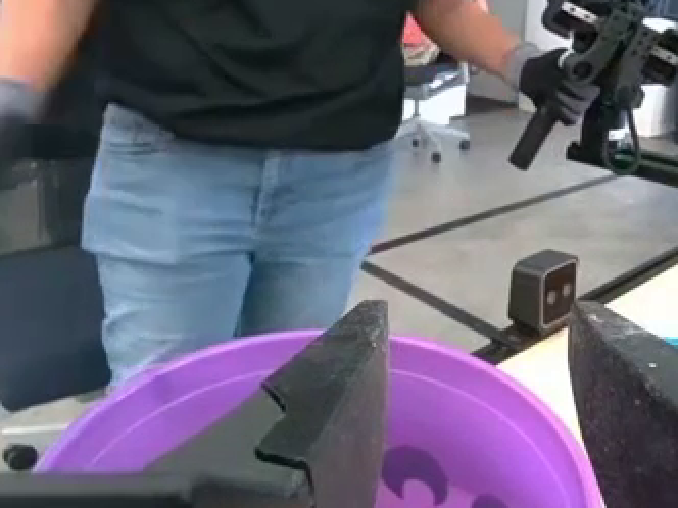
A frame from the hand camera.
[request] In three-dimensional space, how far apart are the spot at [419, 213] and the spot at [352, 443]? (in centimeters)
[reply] My estimate is 280.8cm.
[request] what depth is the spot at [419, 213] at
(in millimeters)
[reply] The depth is 2856mm.
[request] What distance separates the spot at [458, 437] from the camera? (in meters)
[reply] I'd say 0.233m.
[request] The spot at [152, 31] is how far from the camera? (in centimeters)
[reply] Approximately 65.5cm.
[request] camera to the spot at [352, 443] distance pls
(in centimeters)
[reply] It's roughly 7.8cm from the lens.
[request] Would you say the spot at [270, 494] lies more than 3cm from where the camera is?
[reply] yes
